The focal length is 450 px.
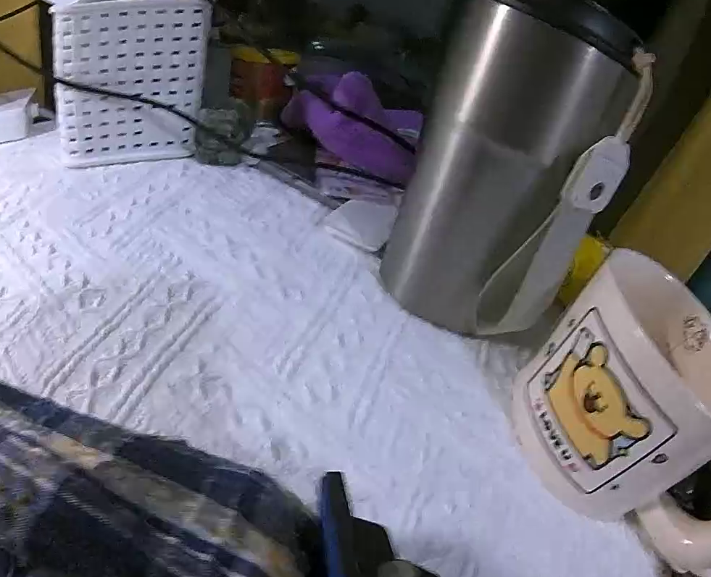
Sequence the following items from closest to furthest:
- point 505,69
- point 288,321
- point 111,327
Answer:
point 505,69, point 111,327, point 288,321

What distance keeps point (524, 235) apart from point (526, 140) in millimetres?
38

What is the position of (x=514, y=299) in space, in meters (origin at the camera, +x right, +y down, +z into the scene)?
(0.065, 0.002, 0.175)

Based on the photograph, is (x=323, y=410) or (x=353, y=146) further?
(x=353, y=146)

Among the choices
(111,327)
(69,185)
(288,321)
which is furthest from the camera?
(69,185)

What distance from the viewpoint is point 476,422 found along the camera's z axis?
182 millimetres

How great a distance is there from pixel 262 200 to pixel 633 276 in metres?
0.20

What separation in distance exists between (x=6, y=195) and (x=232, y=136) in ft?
0.49

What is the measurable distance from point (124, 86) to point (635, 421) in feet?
1.00

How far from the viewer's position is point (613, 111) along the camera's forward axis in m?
0.13

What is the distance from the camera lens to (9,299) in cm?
15.8

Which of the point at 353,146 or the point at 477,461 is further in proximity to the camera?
the point at 353,146

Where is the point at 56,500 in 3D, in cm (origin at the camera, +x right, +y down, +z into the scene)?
(-6.3, 4.3, 7.1)

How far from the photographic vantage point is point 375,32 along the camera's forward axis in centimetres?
36.7

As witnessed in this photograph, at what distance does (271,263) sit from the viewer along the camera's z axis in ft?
0.72

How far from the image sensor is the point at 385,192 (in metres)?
0.28

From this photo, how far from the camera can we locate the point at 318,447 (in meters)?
0.15

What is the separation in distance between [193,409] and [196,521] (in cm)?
7.5

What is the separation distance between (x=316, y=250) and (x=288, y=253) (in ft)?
0.05

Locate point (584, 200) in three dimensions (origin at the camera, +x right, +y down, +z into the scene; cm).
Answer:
(8.4, -3.6, 14.7)

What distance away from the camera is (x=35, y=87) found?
28.8 centimetres

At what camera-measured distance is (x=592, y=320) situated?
0.499 feet

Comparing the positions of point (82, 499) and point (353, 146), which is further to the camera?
point (353, 146)
